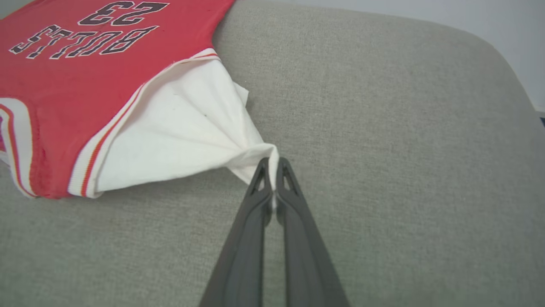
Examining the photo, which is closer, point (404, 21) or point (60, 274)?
point (60, 274)

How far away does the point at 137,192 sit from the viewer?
0.150 meters

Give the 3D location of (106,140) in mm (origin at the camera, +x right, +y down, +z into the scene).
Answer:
(-119, -7, 147)

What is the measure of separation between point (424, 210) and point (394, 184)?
0.089 feet

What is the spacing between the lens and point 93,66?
205 millimetres

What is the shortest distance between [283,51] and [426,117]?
6.26 inches

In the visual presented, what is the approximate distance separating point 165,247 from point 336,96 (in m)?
0.187

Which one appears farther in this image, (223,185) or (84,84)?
(84,84)

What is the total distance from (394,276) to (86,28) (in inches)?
15.89

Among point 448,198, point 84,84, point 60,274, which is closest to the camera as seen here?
point 60,274

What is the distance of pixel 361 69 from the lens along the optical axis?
22.0cm

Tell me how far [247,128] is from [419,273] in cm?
14.9

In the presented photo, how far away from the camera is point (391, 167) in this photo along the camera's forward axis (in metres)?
0.166

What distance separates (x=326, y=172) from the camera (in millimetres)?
161

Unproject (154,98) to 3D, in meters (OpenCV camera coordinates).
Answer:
(-0.092, -0.041, 0.161)

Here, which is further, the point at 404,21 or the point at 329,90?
the point at 404,21

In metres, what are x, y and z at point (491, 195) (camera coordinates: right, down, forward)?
(0.179, 0.036, 0.160)

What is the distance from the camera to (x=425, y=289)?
0.128 metres

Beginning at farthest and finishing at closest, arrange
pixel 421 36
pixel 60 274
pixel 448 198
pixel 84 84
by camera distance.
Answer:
pixel 421 36, pixel 84 84, pixel 448 198, pixel 60 274

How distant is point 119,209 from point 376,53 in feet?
0.954

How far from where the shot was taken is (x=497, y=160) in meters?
0.175

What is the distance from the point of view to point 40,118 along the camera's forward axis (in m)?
0.168

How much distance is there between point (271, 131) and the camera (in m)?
0.176
